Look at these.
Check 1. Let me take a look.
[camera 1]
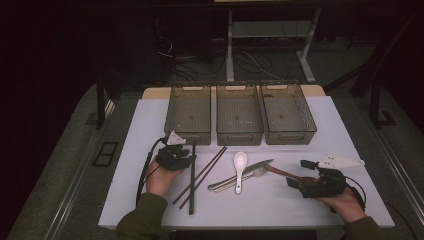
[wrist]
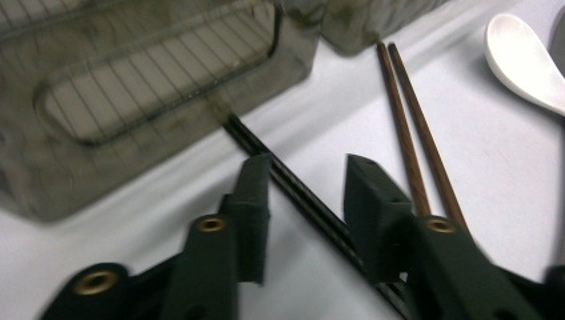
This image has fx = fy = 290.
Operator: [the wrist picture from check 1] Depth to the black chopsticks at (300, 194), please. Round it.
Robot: about 13 cm
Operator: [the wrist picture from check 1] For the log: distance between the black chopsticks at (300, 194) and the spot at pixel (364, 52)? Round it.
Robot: about 10 cm
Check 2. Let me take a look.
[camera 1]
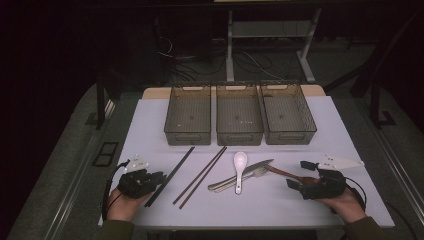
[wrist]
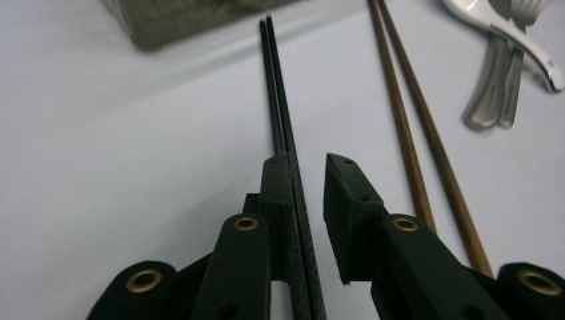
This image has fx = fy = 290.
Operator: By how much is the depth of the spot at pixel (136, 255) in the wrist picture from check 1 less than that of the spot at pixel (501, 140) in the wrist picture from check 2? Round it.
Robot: 6 cm
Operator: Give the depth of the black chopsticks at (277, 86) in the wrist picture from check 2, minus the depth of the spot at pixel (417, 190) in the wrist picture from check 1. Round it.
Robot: 5 cm
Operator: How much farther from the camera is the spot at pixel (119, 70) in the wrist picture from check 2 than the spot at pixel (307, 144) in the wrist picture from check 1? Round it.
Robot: 3 cm
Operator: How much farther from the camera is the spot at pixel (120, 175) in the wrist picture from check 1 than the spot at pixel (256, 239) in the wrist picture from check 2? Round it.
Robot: 6 cm
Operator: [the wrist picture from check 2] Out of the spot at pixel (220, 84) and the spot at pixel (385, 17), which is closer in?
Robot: the spot at pixel (220, 84)
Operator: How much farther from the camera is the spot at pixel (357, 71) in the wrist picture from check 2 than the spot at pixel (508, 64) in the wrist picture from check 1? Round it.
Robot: 4 cm
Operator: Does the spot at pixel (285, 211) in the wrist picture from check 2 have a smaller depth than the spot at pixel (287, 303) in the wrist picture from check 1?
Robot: yes
